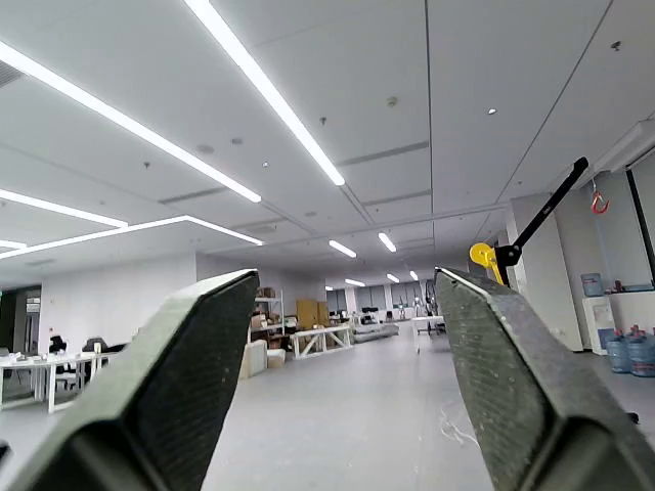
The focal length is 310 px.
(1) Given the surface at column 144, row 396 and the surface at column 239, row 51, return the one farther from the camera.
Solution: surface at column 239, row 51
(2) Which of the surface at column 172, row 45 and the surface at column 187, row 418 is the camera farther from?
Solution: surface at column 172, row 45
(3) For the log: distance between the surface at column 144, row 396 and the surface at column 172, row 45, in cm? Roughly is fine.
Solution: 217
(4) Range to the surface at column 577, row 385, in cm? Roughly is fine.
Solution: 5
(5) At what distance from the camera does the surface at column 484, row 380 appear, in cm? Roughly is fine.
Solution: 7
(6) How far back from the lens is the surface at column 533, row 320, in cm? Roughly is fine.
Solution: 6
